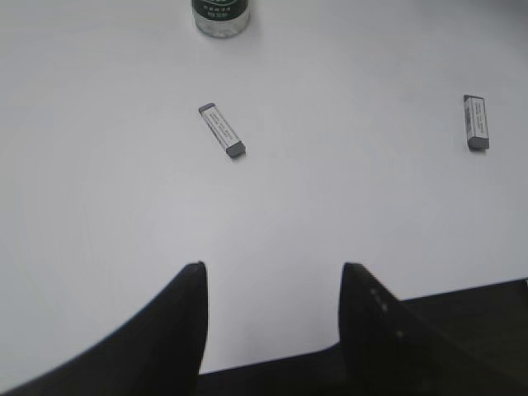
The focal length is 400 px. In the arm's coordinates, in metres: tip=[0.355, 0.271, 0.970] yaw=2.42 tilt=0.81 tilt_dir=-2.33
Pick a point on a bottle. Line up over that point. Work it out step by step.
Bottle: at (220, 18)
Spot straight below the gripper: (255, 340)
Error right in the picture ≈ -0.041 m
Error up in the picture ≈ 0.294 m
Picture right, in the arm's axes = (cos(yaw), sin(yaw)) = (cos(2.42), sin(2.42)) = (-0.751, 0.661)
Picture up, in the arm's axes = (-sin(yaw), cos(yaw)) = (-0.661, -0.751)
Move = error right · picture right + error up · picture up = -0.041 · (-0.751, 0.661) + 0.294 · (-0.661, -0.751) = (-0.164, -0.248) m
Target = tip + move = (0.355, 0.271) + (-0.164, -0.248) = (0.191, 0.023) m
Distance to move = √((-0.164)² + (-0.248)²) = 0.297 m
Already lined up (within 0.02 m)? 0.297 ≥ 0.02, so no
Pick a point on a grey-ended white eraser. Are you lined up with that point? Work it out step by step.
Grey-ended white eraser: at (475, 105)
Spot straight below the gripper: (255, 340)
Error right in the picture ≈ 0.206 m
Error up in the picture ≈ 0.213 m
Picture right, in the arm's axes = (cos(yaw), sin(yaw)) = (cos(2.42), sin(2.42)) = (-0.751, 0.661)
Picture up, in the arm's axes = (-sin(yaw), cos(yaw)) = (-0.661, -0.751)
Move = error right · picture right + error up · picture up = 0.206 · (-0.751, 0.661) + 0.213 · (-0.661, -0.751) = (-0.295, -0.024) m
Target = tip + move = (0.355, 0.271) + (-0.295, -0.024) = (0.060, 0.247) m
Distance to move = √((-0.295)² + (-0.024)²) = 0.296 m
Lined up (within 0.02 m)? 0.296 ≥ 0.02, so no
